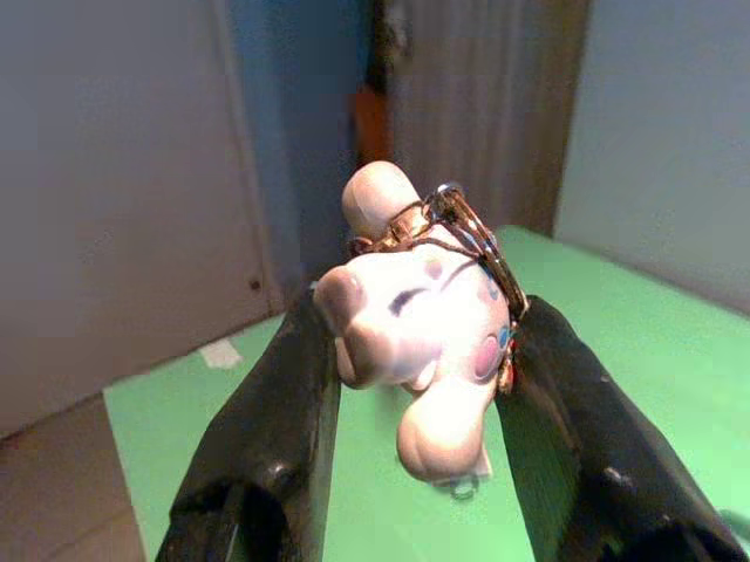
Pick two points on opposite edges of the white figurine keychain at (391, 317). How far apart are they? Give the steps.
Physical size: about 3.6 cm
Opposite edges: (314, 296), (511, 351)
Size in pixels = sqrt((511 - 314)^2 + (351 - 296)^2) = 205 px
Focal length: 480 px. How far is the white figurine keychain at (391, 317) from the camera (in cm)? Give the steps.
Distance from the camera = focal length * physical size / size in pixels = 480 * 3.6 / 205 = 8.4 cm
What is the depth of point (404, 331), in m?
0.076
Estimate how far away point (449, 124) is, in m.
0.928
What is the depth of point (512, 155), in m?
0.858
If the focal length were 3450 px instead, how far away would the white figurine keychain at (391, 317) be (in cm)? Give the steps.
Distance from the camera = focal length * physical size / size in pixels = 3450 * 3.6 / 205 = 60.6 cm
